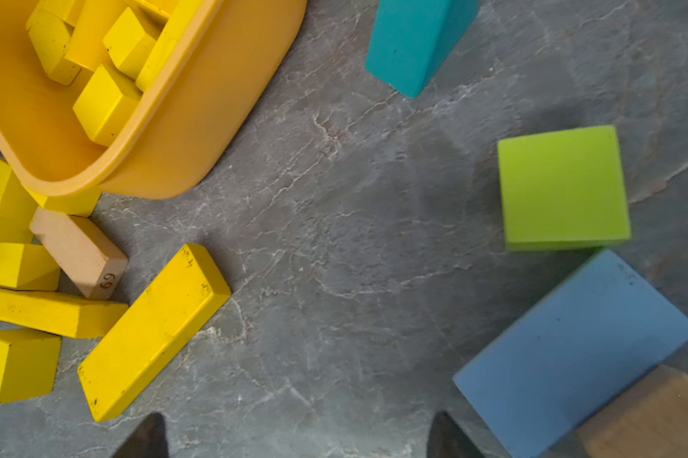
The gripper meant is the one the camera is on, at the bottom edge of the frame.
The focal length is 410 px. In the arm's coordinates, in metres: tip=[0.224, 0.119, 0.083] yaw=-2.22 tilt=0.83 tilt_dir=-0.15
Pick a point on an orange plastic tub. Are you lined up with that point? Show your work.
Orange plastic tub: pixel (242, 89)
Going straight down, the gripper lands at: (383, 391)
Gap right in the picture ≈ -0.052 m
Gap up in the picture ≈ 0.118 m
Picture right, in the arm's axes = (cos(yaw), sin(yaw)) = (cos(-2.22), sin(-2.22)) = (-0.605, -0.797)
Picture up, in the arm's axes = (-sin(yaw), cos(yaw)) = (0.797, -0.605)
Move = gap right × picture right + gap up × picture up = -0.052 × (-0.605, -0.797) + 0.118 × (0.797, -0.605) = (0.126, -0.030) m
Goal = tip + move = (0.224, 0.119) + (0.126, -0.030) = (0.350, 0.089) m
Distance to move = √(0.126² + (-0.030)²) = 0.130 m
Lined up (within 0.02 m)? 0.130 ≥ 0.02, so no
